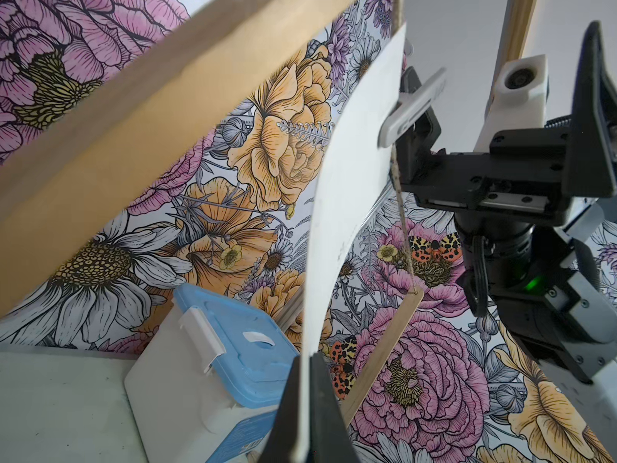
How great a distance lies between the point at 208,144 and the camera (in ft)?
1.495

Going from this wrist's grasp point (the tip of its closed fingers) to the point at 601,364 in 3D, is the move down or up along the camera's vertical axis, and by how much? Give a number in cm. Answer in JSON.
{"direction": "down", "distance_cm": 5.5}

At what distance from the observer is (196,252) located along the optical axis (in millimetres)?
548

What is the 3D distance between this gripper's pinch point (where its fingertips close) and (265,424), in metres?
0.514

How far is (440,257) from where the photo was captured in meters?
0.787

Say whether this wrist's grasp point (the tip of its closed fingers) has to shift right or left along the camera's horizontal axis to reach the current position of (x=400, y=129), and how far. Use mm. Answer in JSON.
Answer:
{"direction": "right", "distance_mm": 55}

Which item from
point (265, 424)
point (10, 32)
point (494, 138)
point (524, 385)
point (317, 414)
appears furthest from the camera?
point (524, 385)

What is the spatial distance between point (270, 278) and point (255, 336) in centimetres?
24.9

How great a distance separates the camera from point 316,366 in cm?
8.6

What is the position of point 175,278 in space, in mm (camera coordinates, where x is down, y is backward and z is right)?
(90, -540, -274)

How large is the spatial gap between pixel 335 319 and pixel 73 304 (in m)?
0.639

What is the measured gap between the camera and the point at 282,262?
30.16 inches

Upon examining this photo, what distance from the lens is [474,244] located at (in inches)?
8.99

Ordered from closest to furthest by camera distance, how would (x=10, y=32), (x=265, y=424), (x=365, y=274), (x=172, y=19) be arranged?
(x=10, y=32)
(x=172, y=19)
(x=265, y=424)
(x=365, y=274)

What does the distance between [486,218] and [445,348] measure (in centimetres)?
61.1

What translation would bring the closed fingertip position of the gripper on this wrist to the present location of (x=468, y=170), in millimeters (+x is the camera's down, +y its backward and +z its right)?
(-94, -112, 129)

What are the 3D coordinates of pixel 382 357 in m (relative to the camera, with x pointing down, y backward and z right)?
(0.211, -0.470, 0.132)

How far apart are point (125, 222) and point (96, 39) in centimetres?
23.7

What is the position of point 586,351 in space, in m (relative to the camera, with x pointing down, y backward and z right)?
(0.092, -0.215, 0.230)

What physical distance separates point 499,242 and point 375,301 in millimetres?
627

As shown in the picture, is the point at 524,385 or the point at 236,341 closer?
the point at 236,341

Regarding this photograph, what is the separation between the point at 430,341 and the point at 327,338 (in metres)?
0.294

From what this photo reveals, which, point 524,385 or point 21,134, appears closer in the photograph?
point 21,134

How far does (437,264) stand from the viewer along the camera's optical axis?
2.569 ft

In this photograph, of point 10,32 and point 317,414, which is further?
point 10,32

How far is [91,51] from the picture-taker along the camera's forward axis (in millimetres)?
304

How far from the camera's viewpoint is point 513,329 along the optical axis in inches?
10.22
